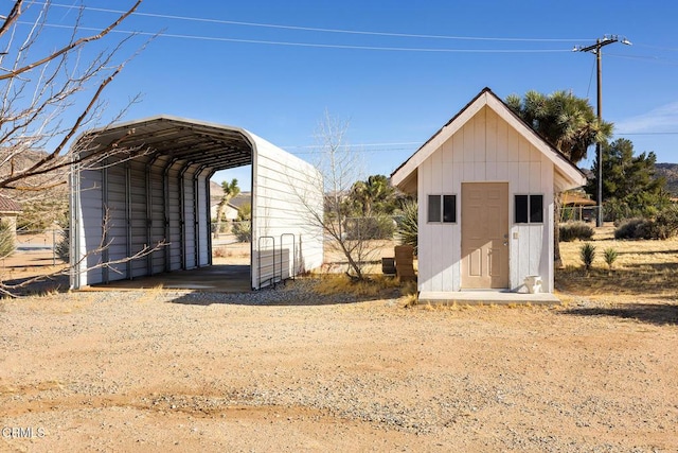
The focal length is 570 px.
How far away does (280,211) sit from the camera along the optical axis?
16.8 meters

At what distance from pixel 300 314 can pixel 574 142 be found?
12573 millimetres

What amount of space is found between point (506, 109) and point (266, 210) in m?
6.67

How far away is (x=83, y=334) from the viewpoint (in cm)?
962

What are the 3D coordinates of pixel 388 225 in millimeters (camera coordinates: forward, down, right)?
(24203, -45, 2076)

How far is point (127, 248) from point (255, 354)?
442 inches

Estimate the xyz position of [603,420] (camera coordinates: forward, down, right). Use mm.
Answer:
(5312, 1793, 2445)

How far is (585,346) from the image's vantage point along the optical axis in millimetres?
8109

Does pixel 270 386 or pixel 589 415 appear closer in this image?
pixel 589 415

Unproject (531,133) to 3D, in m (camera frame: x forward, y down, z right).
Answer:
(11.55, -1.87, 3.87)

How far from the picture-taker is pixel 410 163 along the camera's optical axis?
12.1 meters

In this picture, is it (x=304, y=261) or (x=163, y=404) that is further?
(x=304, y=261)

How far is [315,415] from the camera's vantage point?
5.54m

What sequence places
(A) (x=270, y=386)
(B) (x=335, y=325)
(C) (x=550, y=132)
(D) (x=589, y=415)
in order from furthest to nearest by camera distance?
(C) (x=550, y=132)
(B) (x=335, y=325)
(A) (x=270, y=386)
(D) (x=589, y=415)

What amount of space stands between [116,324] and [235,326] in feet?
7.64

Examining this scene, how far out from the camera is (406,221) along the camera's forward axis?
20594 millimetres

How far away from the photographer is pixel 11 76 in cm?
209

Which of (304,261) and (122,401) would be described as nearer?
(122,401)

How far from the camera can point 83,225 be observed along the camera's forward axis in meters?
14.9

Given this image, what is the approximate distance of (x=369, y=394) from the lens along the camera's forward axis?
6.13 m

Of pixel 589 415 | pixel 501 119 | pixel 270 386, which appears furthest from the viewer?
pixel 501 119

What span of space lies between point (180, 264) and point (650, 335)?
16.2 metres

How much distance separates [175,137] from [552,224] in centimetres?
1064
